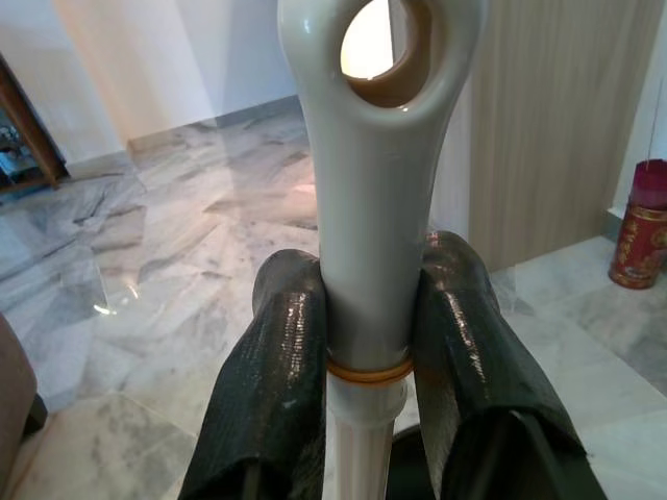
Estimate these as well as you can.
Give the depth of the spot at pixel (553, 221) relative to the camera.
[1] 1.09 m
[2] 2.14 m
1
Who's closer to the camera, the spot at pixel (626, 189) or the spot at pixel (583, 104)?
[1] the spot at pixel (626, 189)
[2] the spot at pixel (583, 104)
2
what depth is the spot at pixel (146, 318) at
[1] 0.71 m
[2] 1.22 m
2
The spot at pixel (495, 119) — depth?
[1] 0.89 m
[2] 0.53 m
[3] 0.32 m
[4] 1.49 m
1
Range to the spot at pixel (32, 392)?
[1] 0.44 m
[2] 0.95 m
2
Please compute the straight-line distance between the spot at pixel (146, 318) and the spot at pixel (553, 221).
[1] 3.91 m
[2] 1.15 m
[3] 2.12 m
2
